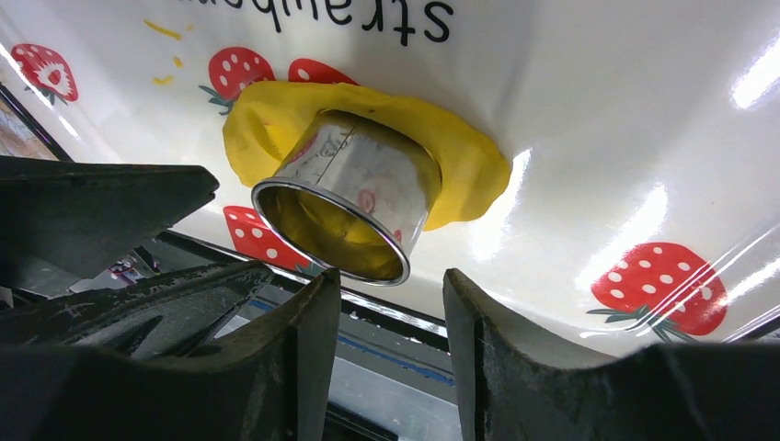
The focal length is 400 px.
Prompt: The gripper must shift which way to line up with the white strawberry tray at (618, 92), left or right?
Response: right

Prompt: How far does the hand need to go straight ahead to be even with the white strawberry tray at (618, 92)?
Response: 1.3 centimeters

